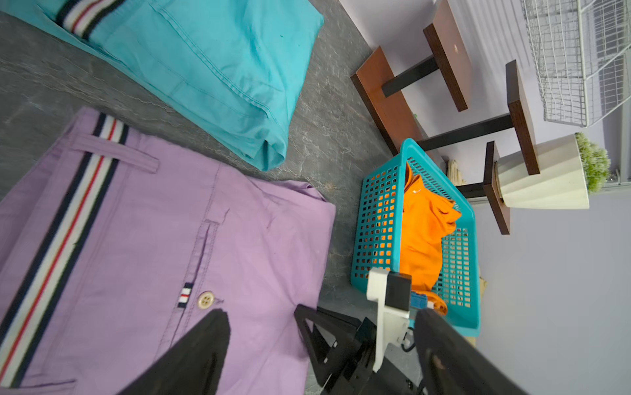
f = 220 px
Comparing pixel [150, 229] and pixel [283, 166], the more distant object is pixel [283, 166].
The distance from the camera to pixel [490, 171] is 48.1 centimetres.
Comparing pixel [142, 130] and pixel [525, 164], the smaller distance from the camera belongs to pixel [142, 130].
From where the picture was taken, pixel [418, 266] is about 44.7 centimetres away.
